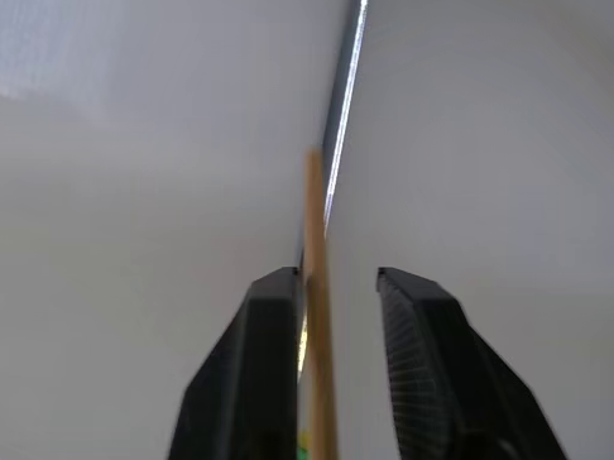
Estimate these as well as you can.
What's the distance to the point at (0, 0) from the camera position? Approximately 443 millimetres.
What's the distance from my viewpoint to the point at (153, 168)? Approximately 532 millimetres.
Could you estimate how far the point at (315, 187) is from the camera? Approximately 132 millimetres.
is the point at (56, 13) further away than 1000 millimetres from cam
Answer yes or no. No.
